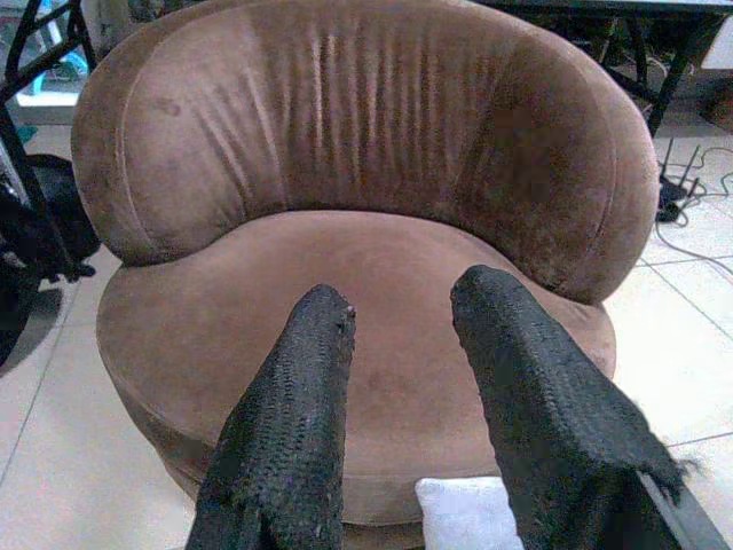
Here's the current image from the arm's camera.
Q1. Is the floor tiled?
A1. Yes, with light-coloured tiles.

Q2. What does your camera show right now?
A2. It shows my two dark, textured gripper fingers in front of a rounded brown chair, with a small white item near its front edge.

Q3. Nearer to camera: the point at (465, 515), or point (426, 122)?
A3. The point at (465, 515).

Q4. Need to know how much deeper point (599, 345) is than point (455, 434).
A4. 13 cm.

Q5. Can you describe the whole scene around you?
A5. A low, rounded brown upholstered chair with a curved back sits on a light tiled floor, and my two dark gripper fingers reach toward it from below. A white, cloth-like item is at the front edge of the seat, partly behind my right finger. Black table legs, dark objects and some cables are visible in the background.

